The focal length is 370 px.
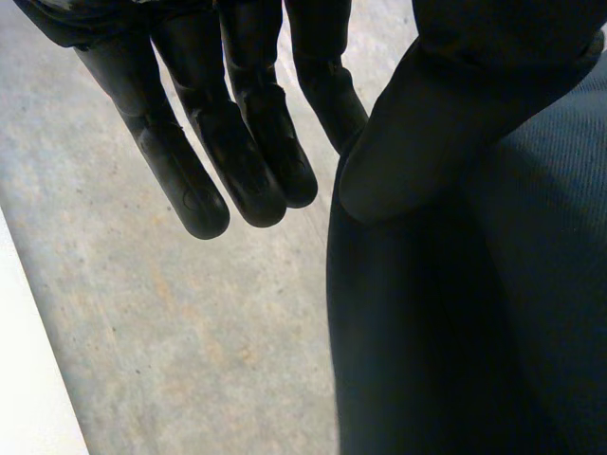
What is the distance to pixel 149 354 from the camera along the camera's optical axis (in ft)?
2.325

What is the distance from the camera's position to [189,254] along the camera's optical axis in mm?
755

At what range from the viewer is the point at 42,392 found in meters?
0.638

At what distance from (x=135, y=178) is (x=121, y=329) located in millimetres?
303

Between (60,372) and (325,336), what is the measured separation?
502 mm

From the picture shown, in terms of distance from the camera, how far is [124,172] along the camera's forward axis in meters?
0.768

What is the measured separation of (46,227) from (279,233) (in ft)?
1.500

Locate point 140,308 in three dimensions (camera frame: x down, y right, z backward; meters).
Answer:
(0.152, -0.319, -0.723)

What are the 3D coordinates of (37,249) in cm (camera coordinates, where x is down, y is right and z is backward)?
(3.7, -51.7, -71.5)

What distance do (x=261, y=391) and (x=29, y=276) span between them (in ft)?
1.619

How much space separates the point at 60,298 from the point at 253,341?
37.8cm

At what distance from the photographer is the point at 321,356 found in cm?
74.9

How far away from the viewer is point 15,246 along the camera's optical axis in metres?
0.706

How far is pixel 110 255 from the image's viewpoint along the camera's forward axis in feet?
2.405

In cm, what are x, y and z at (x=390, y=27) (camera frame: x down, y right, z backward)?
(-51.7, 21.8, -93.7)

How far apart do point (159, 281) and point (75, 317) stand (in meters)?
0.166

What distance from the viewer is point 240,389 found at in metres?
0.717

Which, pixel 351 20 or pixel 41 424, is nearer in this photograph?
pixel 41 424

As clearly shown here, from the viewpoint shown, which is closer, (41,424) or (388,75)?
(41,424)

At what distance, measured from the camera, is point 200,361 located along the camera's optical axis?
2.356 feet
